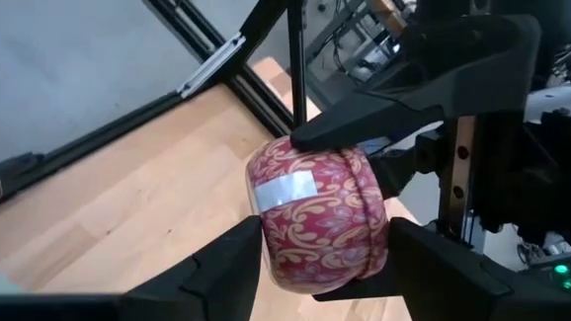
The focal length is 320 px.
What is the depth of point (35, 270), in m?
0.344
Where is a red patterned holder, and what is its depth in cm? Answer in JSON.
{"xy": [324, 223], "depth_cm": 9.9}
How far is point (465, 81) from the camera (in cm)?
10.5
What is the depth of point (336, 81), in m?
2.131
